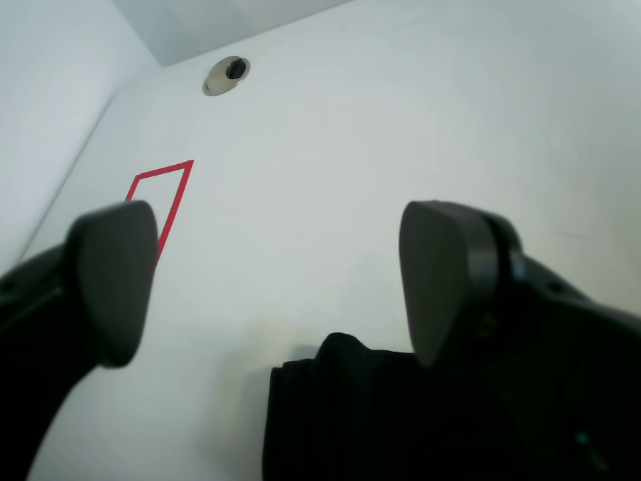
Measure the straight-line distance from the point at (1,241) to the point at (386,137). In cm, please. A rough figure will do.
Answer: ~49cm
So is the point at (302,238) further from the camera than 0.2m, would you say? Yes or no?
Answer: Yes.
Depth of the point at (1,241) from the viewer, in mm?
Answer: I'd estimate 459mm.
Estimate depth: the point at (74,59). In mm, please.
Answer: The depth is 549mm.
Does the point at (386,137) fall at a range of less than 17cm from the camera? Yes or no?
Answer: No.
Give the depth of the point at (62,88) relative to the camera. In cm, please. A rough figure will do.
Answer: The depth is 53cm.
